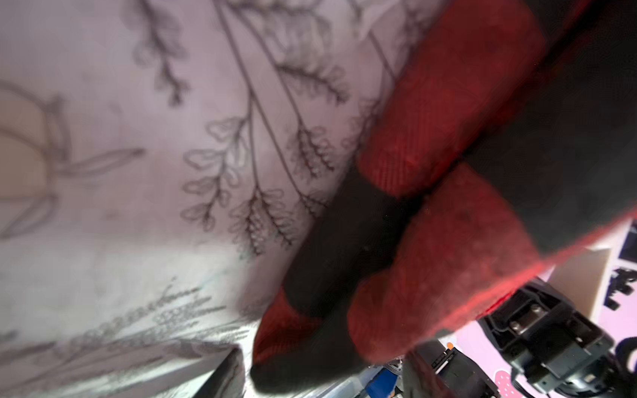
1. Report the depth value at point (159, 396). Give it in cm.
7.9 centimeters
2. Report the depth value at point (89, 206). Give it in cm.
3.7 centimeters
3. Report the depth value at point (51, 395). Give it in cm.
5.3 centimeters
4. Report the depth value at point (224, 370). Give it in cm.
7.8 centimeters
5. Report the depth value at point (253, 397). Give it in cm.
14.3 centimeters
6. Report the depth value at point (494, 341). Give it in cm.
21.0 centimeters
